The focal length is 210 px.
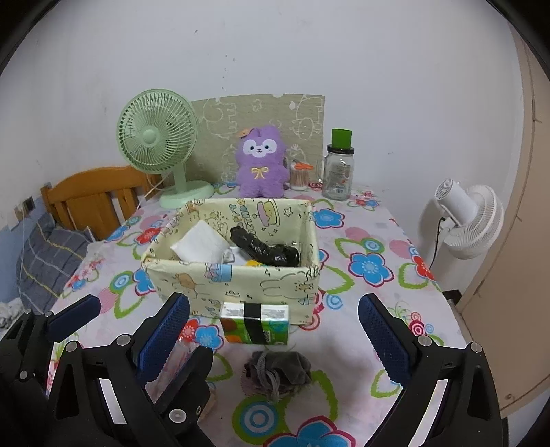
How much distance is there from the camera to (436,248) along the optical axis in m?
0.58

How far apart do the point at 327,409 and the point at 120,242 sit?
50.3 cm

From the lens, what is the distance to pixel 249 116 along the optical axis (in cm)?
56.0

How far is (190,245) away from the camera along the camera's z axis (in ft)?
0.89

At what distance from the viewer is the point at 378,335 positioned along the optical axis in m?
0.08

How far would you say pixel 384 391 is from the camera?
158 millimetres

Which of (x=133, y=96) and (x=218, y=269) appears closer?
(x=218, y=269)

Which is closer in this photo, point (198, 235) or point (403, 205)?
point (198, 235)

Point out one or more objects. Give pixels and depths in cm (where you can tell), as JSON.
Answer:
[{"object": "black band", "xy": [254, 323]}, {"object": "green desk fan", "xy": [162, 144], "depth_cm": 39.9}, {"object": "purple plush", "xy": [261, 162], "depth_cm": 52.2}, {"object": "pale yellow fabric basket", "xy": [241, 279], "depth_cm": 19.7}, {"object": "grey drawstring pouch", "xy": [278, 371], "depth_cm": 15.8}, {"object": "toothpick holder", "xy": [299, 174], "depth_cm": 56.7}]

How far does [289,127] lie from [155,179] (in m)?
0.48

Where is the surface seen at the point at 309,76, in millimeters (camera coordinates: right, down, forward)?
(104, -461, 479)

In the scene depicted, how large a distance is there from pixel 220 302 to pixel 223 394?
0.343ft

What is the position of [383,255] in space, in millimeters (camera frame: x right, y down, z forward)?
(200, 37, 349)

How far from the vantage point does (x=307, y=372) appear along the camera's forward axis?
16.7cm

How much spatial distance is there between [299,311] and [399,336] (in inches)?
6.39

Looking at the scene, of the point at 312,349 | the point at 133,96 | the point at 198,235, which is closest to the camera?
the point at 312,349

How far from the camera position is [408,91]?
1.498 feet

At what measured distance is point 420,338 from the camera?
0.06 m
